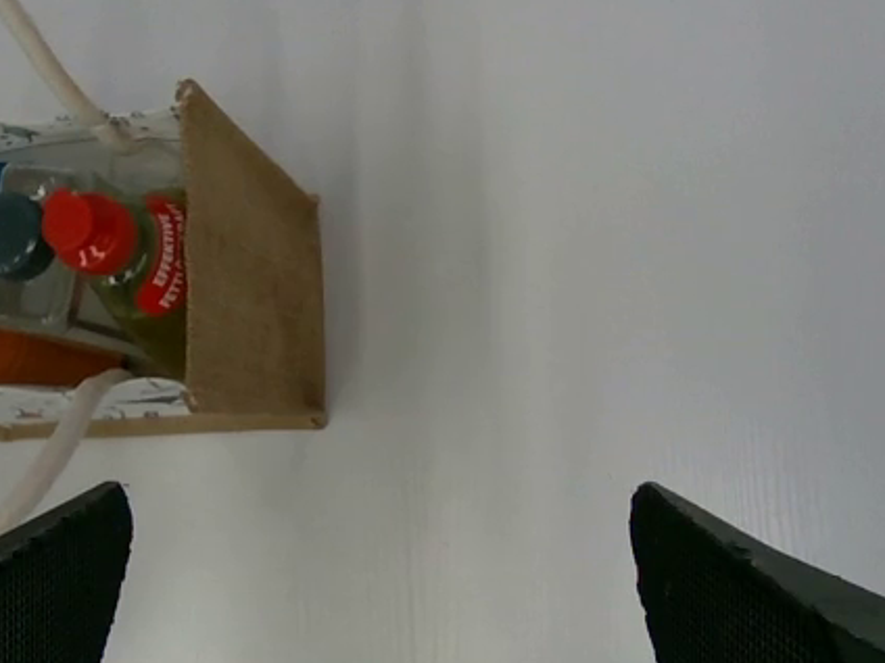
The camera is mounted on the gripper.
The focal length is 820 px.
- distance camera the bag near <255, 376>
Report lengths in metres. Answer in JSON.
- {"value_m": 0.387}
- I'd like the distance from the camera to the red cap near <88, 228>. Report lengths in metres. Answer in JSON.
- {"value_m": 0.294}
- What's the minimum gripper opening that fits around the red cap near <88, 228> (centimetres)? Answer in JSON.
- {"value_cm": 3.3}
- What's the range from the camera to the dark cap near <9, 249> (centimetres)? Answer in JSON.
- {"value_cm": 32.9}
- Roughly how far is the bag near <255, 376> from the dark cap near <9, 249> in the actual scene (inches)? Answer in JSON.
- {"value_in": 4.7}
